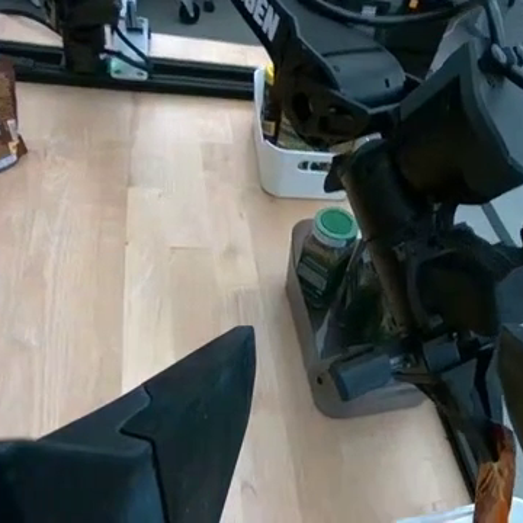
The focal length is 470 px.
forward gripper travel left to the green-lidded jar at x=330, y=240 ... 0.336m
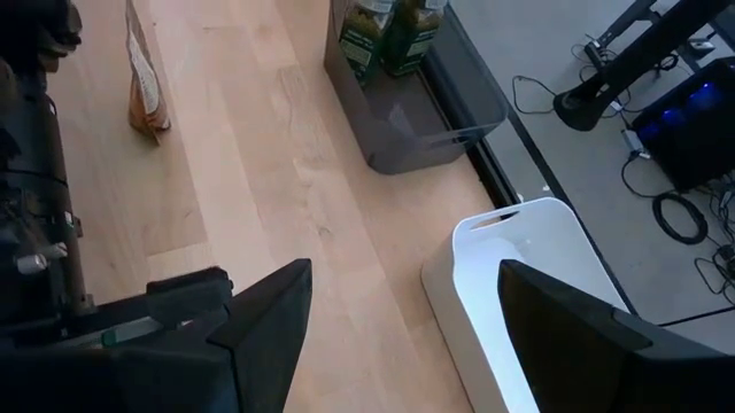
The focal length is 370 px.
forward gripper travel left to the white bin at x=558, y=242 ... 0.218m
